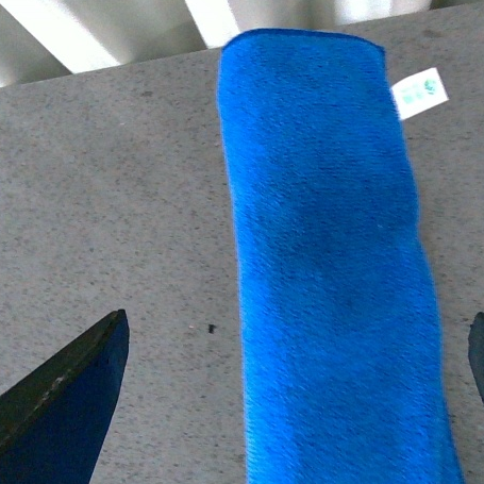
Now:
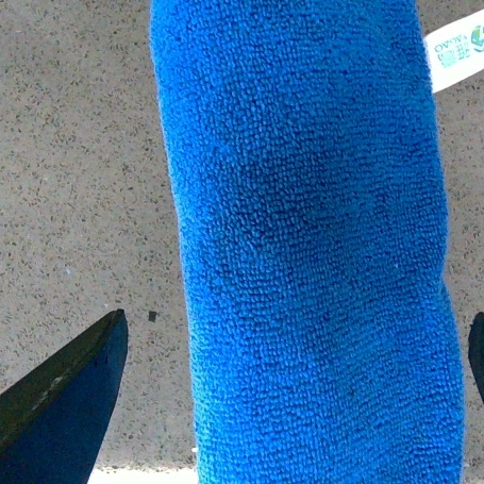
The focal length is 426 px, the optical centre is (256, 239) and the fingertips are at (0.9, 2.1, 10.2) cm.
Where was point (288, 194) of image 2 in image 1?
[300, 173]
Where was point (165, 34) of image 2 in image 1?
[226, 92]
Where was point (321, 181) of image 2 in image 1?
[322, 167]
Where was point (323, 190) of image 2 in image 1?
[323, 172]
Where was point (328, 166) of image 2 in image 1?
[325, 158]
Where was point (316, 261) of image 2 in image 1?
[320, 215]
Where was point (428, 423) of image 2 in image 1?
[411, 334]
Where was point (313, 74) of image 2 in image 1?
[313, 106]
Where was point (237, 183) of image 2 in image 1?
[269, 167]
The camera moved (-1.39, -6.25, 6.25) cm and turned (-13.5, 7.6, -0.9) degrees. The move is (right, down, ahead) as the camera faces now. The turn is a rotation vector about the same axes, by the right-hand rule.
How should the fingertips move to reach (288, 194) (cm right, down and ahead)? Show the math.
In image 1: (300, 173)
Lens distortion: small
Corrected for the turn = (300, 173) rotated by (13.5, -7.6, 0.9) degrees = (246, 65)
Disparity in y = 65 - 194 = -129 px
Pixels from centre = 65 - 239 = -174 px
Depth = (focal length * move down - pixels from centre * move ahead) / disparity = (426 * (-6.25) - (-174) * 6.25) / (-129) = (-2662.5 - (-1087.5)) / (-129) = -1575 / (-129) = 12.2 cm
Right of the camera = (x - centre x) * depth / focal length = (288 - 256) * 12.2 / 426 = 0.9 cm
Down from the camera = (y - centre y) * depth / focal length = (194 - 239) * 12.2 / 426 = -1.3 cm
From the fingertips = (right, down, depth) - fingertips = (0.9, -1.3, 12.2) - (0.9, 2.1, 10.2) = (0.0, -3.4, 2.0) cm
If I closed now, would that point be between the fingertips? no
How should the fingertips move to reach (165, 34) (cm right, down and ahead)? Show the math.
In image 1: (226, 92)
Lens distortion: small
Corrected for the turn = (226, 92) rotated by (13.5, -7.6, 0.9) degrees = (164, -38)
Disparity in y = -38 - 34 = -72 px
Pixels from centre = -38 - 239 = -277 px
Depth = (focal length * move down - pixels from centre * move ahead) / disparity = (426 * (-6.25) - (-277) * 6.25) / (-72) = (-2662.5 - (-1731.25)) / (-72) = -931.25 / (-72) = 12.9 cm
Right of the camera = (x - centre x) * depth / focal length = (165 - 256) * 12.9 / 426 = -2.8 cm
Down from the camera = (y - centre y) * depth / focal length = (34 - 239) * 12.9 / 426 = -6.2 cm
From the fingertips = (right, down, depth) - fingertips = (-2.8, -6.2, 12.9) - (0.9, 2.1, 10.2) = (-3.7, -8.3, 2.7) cm
If I closed now, would that point be between the fingertips? no
